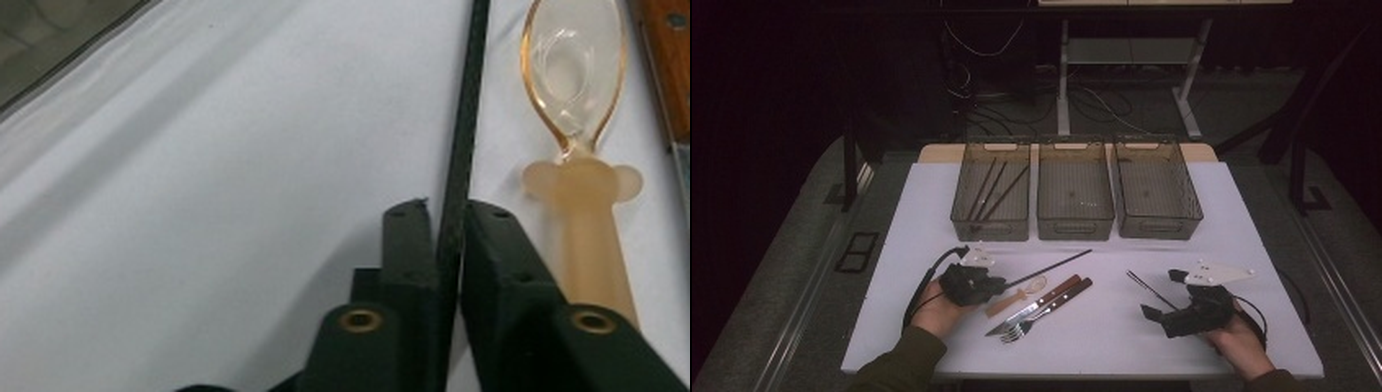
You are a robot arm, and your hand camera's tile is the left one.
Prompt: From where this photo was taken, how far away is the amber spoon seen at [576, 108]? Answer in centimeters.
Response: 13 centimeters.

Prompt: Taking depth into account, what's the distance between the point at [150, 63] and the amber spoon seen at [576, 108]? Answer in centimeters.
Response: 12 centimeters.

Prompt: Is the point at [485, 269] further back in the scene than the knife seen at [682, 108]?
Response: No.

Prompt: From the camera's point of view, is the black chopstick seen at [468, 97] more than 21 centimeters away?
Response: No.

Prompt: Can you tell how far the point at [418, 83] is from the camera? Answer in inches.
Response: 5 inches.

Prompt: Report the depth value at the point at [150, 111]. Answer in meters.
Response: 0.13 meters.

